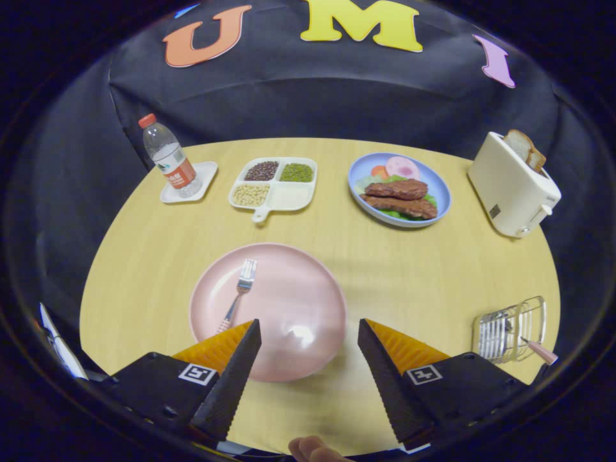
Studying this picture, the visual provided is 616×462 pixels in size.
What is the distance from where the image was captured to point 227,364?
0.078 m

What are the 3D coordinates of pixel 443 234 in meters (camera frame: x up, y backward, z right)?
(-0.006, -0.319, 0.247)

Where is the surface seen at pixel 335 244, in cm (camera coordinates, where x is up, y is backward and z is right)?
(-2.4, -31.9, 4.3)

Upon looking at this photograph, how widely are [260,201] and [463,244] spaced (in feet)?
1.269

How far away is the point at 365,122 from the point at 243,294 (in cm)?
62.0

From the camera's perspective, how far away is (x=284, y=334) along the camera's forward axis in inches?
9.04

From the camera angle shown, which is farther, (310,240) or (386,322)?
(310,240)

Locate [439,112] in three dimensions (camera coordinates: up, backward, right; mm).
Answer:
(435, -441, 413)

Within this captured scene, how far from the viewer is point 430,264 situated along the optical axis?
0.286 meters

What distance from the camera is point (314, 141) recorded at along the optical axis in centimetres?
51.2

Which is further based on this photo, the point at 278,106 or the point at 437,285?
the point at 278,106

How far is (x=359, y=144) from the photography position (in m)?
0.495

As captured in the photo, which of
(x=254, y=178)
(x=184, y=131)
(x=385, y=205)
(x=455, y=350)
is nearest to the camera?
(x=455, y=350)

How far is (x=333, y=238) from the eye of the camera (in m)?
0.327

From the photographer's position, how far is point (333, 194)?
386 mm

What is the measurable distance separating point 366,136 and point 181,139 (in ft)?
2.199

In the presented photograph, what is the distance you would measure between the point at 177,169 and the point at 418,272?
478 millimetres

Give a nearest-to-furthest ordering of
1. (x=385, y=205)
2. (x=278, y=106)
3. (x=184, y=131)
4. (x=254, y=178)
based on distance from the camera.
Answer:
(x=385, y=205) → (x=254, y=178) → (x=278, y=106) → (x=184, y=131)

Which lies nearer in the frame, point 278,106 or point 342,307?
point 342,307

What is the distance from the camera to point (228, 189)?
41.2 cm

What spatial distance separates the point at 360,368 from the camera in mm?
198

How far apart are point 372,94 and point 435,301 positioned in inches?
24.08

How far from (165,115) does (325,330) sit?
871 millimetres
